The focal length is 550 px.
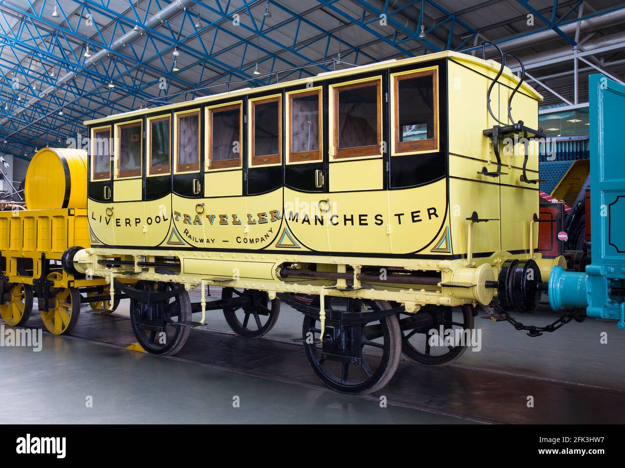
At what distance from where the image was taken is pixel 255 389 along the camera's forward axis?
6.17 metres

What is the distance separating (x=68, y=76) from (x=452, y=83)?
82.2 feet

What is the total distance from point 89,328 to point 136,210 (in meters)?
3.58

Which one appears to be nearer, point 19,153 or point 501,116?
point 501,116

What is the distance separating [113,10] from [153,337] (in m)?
15.1

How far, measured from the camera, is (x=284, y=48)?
58.0 feet

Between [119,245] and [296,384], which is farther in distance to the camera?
[119,245]

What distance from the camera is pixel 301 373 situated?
686 cm

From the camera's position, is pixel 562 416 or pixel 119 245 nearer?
pixel 562 416

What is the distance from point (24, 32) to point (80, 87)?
6.02 metres

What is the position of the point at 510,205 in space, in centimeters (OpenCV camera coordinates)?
(217, -31, 607)

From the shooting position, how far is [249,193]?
6.45 meters

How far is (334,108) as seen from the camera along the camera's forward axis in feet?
18.8

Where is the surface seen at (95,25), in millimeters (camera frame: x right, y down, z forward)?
(-7613, -7329, 19314)

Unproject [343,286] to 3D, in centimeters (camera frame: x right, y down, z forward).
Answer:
(32, 54, 570)

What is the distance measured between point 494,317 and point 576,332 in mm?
4954

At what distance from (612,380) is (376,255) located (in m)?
3.46

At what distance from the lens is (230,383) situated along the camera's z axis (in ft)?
21.2

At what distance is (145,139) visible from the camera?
24.6ft

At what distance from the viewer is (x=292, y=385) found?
6308 mm

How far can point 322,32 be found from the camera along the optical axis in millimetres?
17392

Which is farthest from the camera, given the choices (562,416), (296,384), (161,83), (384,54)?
(161,83)

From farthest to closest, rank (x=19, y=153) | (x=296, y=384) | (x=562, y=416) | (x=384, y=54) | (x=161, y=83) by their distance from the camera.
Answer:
(x=19, y=153), (x=161, y=83), (x=384, y=54), (x=296, y=384), (x=562, y=416)
